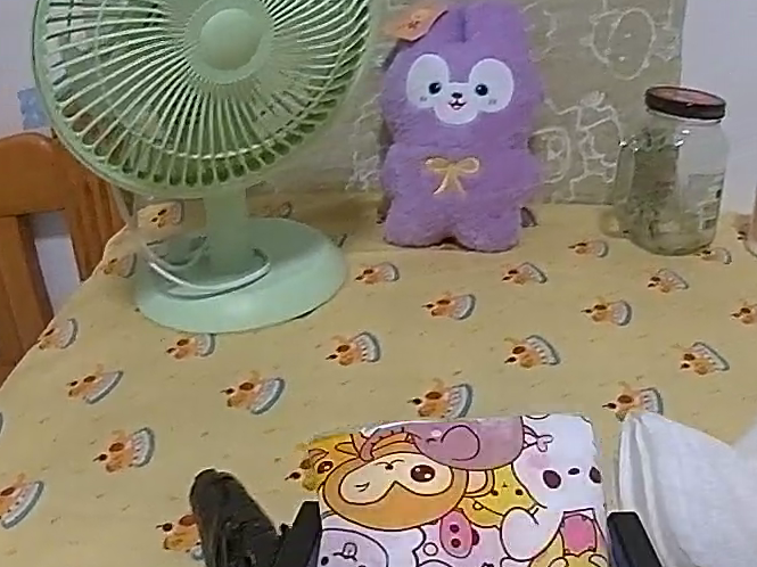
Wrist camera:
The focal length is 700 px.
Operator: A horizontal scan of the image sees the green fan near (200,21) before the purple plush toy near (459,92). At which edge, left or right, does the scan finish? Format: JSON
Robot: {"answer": "right"}
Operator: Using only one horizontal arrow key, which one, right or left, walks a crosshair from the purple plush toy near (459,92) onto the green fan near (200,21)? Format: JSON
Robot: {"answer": "left"}
